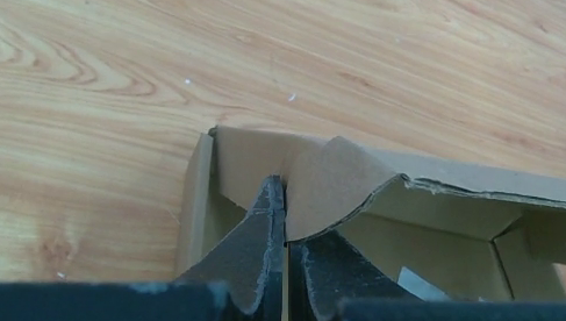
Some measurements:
Seen from the camera, the surface at (475,93) lies further off than the surface at (116,12) by about 0.117 m.
The image puts the surface at (147,84) at a depth of 0.260 m.
A string stretched from the surface at (19,33) to the surface at (435,236) would measure 0.238 m.
The surface at (5,88) appears at a camera distance of 0.226 m.
The distance between the lens and the surface at (246,65) is 0.298 m.
Relative to the camera, the surface at (19,33) sits at a depth of 0.242 m.
The vector from the surface at (5,88) to the surface at (475,93) has a length of 0.324 m.
